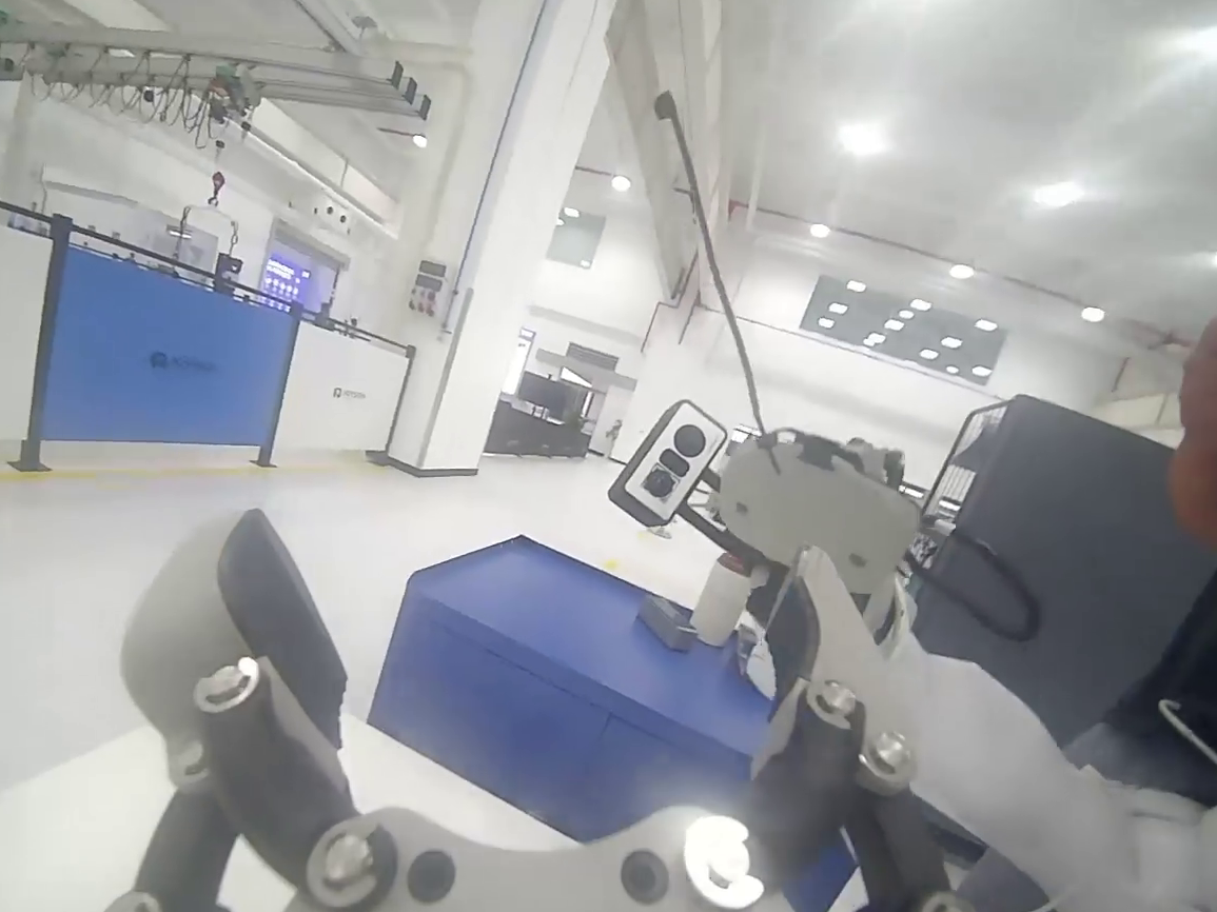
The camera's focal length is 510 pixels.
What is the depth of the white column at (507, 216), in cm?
446.9
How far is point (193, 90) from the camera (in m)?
3.931
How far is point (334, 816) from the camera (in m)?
0.069
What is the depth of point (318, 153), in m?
5.047
